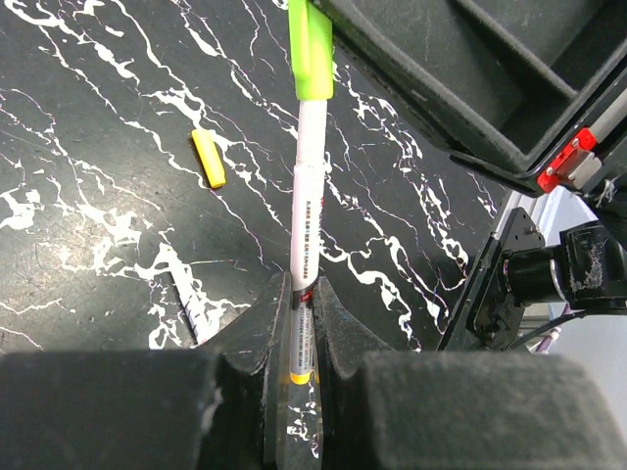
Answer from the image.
The depth of point column 281, row 169 is 315 millimetres.
The range from the camera to point column 144, row 202 is 251 millimetres.
With point column 249, row 66 set to zero depth, point column 426, row 175 sits at 95 millimetres.
